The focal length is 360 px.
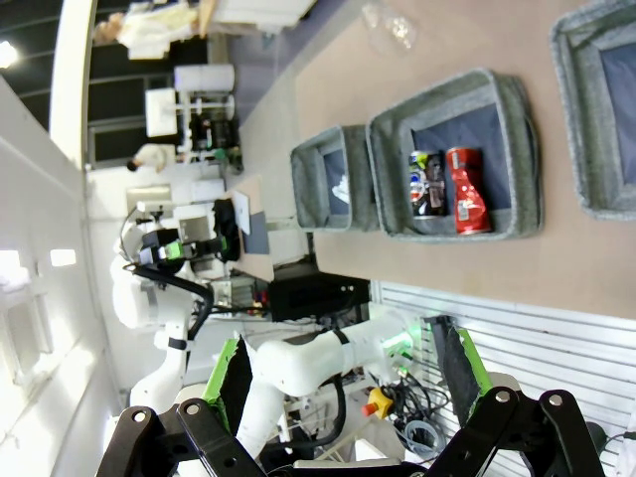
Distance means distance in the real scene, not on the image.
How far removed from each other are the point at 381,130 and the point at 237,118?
5.02 m

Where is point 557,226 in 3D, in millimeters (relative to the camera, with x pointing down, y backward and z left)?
(-29, -401, -315)

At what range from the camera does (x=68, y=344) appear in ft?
10.27

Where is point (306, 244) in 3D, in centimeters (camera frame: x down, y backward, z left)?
(-3.1, -339.2, 8.8)

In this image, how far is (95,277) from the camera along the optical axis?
5.27 m

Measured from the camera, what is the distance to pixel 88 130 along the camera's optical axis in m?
5.09

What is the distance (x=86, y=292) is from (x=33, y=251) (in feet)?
6.78

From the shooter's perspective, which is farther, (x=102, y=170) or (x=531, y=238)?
(x=102, y=170)

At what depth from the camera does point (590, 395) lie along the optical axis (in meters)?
0.47

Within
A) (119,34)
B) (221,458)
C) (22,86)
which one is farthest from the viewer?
(22,86)

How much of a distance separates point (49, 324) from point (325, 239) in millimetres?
2789

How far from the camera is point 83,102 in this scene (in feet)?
15.90

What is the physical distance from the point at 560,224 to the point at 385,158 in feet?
1.09

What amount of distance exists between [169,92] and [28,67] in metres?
2.73

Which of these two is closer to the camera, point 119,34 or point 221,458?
point 221,458

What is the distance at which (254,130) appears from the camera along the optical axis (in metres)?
4.37

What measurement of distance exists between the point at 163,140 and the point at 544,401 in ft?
20.51

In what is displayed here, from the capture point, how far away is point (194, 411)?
9.9 centimetres

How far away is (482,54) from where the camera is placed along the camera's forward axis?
45.3cm

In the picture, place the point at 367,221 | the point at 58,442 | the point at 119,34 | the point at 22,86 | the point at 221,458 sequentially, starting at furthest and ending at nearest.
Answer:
1. the point at 22,86
2. the point at 119,34
3. the point at 58,442
4. the point at 367,221
5. the point at 221,458

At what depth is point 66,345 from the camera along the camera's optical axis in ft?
9.98

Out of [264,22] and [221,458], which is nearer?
[221,458]

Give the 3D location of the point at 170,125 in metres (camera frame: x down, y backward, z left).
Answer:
(-1.842, -4.973, 2.188)
